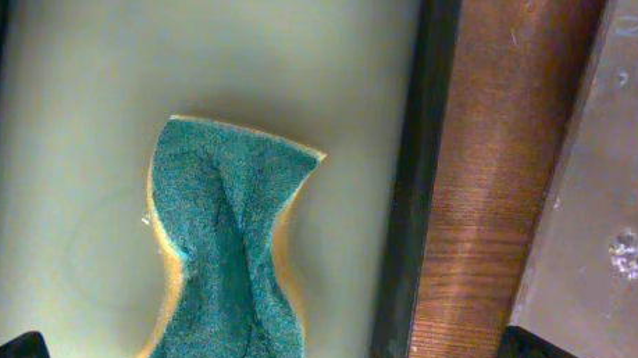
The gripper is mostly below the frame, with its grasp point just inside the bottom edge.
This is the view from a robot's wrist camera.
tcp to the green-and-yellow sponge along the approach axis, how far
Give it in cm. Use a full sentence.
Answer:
Counting only the direction the gripper points, the green-and-yellow sponge is ahead of the jaw tips by 7.8cm.
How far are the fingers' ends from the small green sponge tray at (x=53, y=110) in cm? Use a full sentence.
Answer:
From the end effector fingertips to the small green sponge tray it is 15.9cm.
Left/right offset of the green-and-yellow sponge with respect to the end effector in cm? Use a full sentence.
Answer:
The left/right displacement of the green-and-yellow sponge relative to the tool tip is 1.9cm to the left.
